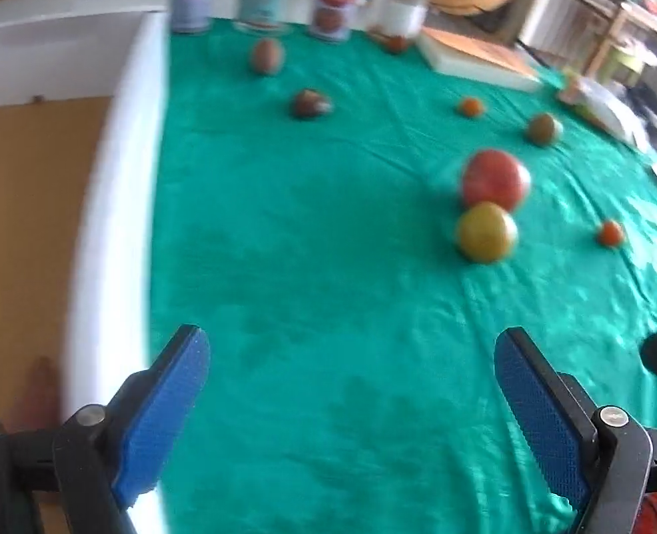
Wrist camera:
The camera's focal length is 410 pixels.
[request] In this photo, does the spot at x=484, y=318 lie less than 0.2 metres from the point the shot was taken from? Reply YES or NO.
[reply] NO
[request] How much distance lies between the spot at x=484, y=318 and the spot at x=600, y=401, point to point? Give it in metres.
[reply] 0.131 metres
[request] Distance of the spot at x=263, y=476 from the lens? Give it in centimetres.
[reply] 21.5 centimetres
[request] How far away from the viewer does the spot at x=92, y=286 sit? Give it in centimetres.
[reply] 15.4 centimetres
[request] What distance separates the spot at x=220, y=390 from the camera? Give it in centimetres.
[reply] 24.1 centimetres
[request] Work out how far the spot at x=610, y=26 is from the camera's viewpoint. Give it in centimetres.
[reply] 144.0 centimetres
